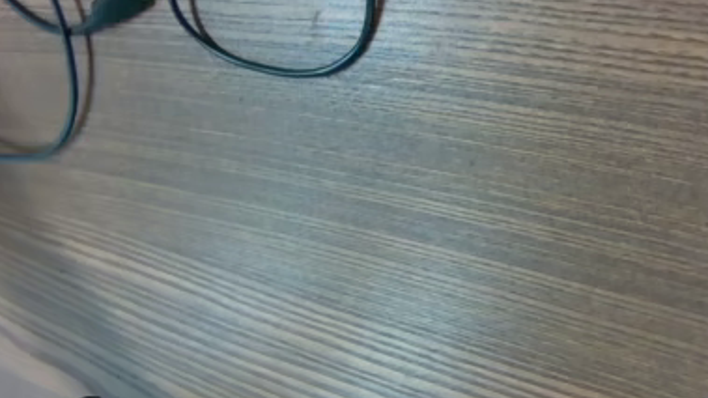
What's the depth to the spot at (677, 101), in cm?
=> I'd say 19.2 cm.
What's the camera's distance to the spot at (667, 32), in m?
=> I'd say 0.188 m.
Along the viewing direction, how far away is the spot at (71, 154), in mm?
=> Around 365 mm.
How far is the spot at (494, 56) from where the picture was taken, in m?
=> That's 0.220 m.
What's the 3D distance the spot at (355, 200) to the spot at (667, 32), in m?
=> Approximately 0.142 m.
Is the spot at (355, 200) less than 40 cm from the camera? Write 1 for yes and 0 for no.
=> 1
